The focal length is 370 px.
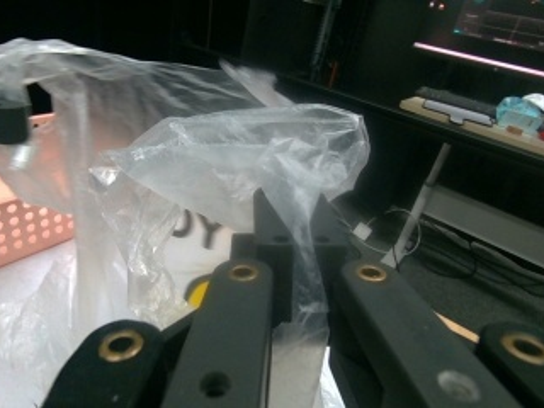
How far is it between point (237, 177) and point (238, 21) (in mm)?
1364

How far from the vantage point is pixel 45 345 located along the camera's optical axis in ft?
1.036

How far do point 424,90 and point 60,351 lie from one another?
4.386 feet

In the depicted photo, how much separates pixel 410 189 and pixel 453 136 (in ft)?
2.341

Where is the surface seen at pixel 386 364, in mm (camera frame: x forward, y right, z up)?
(54, 16, -23)

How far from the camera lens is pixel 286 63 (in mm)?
1744

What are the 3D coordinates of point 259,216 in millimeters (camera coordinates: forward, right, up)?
(91, -3, -3)

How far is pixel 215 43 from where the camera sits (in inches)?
54.47

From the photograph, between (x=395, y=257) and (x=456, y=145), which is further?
(x=395, y=257)

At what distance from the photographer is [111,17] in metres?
1.341

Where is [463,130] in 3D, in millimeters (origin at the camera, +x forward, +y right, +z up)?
(1013, 514, 200)

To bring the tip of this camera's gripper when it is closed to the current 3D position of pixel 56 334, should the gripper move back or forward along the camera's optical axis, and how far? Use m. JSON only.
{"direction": "forward", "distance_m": 0.213}

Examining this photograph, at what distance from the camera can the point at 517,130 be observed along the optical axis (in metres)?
1.063

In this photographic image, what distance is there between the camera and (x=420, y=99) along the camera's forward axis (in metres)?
1.231

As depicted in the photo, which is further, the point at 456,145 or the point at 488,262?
the point at 488,262

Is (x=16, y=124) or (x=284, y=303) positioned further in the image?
(x=16, y=124)

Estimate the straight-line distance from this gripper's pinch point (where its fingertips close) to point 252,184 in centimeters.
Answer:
1.6

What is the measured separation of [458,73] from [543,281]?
1.061 metres

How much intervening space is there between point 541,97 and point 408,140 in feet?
1.836

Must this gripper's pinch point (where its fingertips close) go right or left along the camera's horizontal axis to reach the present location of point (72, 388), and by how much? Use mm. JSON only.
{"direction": "left", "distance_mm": 30}

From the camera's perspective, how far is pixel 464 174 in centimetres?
155.5

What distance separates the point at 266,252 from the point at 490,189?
169.7 centimetres

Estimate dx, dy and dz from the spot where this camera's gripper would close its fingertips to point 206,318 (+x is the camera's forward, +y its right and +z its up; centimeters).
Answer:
(-5.4, -1.4, -1.2)

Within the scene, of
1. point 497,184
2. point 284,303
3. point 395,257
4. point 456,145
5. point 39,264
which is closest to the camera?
point 284,303

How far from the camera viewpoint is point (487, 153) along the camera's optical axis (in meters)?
0.950

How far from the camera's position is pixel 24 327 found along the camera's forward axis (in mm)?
327

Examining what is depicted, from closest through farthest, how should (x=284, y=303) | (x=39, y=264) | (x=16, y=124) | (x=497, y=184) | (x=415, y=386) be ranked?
(x=415, y=386), (x=284, y=303), (x=16, y=124), (x=39, y=264), (x=497, y=184)
